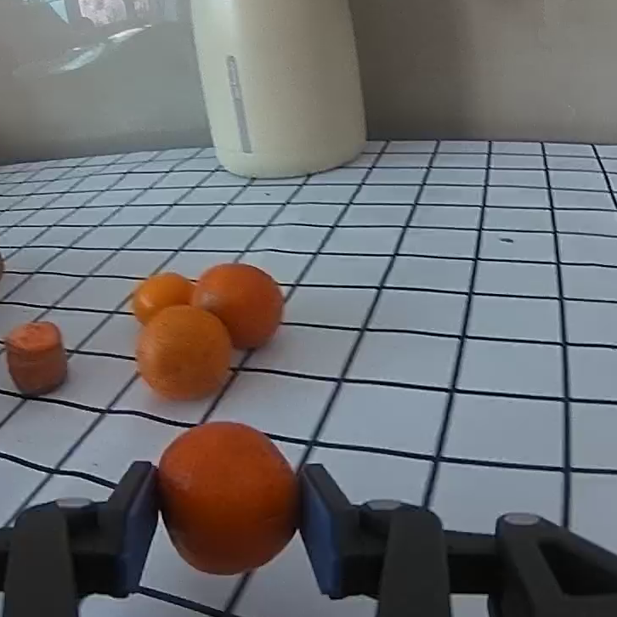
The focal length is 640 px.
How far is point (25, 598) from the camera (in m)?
0.067
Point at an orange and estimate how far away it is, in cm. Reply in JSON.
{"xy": [229, 496], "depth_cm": 12.3}
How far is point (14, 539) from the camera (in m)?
0.082
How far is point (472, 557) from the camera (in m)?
0.086
